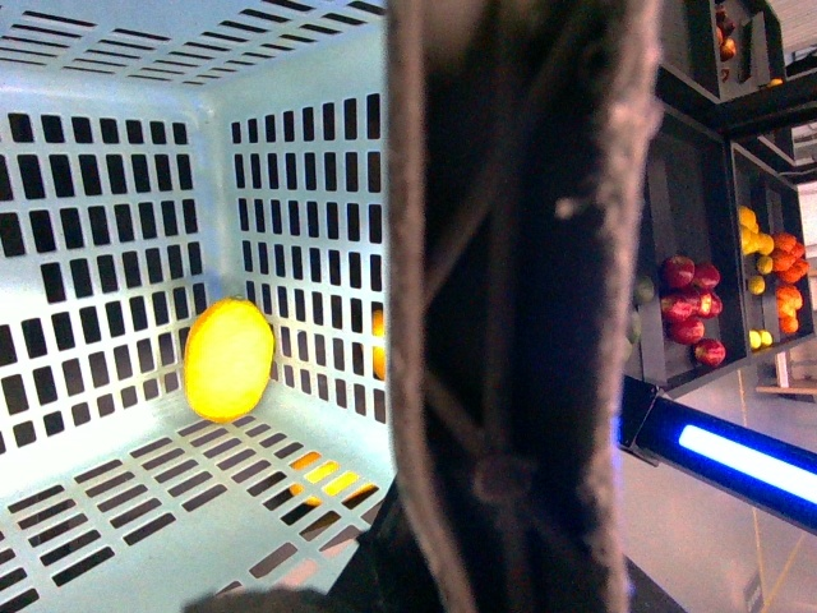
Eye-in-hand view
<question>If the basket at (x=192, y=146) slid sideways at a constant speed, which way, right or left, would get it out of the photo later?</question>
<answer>Right</answer>
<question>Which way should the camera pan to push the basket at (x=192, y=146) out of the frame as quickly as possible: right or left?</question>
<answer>Right</answer>
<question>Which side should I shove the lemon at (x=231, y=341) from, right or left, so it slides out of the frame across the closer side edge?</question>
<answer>Right</answer>
